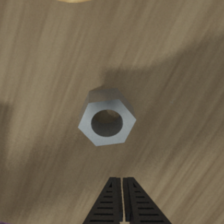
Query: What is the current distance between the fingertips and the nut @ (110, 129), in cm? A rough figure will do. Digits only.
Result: 5
